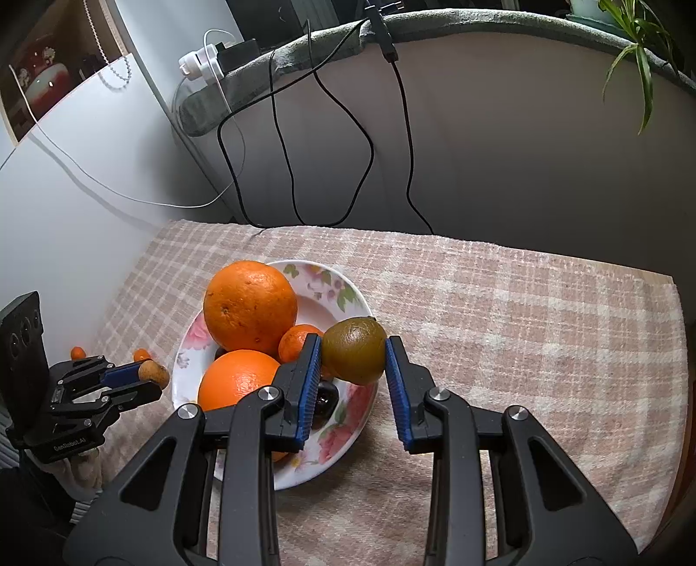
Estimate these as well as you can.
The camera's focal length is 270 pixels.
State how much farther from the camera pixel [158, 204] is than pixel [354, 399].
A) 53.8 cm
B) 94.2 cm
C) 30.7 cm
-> C) 30.7 cm
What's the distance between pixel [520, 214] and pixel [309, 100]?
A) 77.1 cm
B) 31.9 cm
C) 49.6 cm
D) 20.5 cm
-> B) 31.9 cm
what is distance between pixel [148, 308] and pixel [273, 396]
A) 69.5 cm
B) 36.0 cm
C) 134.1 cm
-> B) 36.0 cm
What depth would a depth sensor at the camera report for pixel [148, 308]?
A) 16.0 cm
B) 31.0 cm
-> B) 31.0 cm
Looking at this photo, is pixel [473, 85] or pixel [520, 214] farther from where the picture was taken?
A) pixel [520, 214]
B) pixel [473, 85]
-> A) pixel [520, 214]
